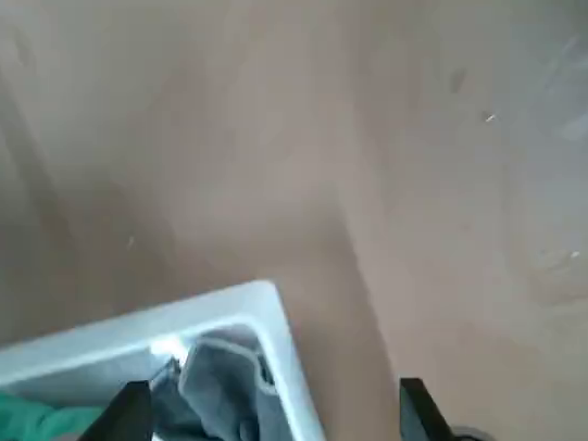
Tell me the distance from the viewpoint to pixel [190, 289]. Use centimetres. 34.2
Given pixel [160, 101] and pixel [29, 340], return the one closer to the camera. pixel [160, 101]
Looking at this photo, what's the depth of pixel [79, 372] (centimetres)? 36.0
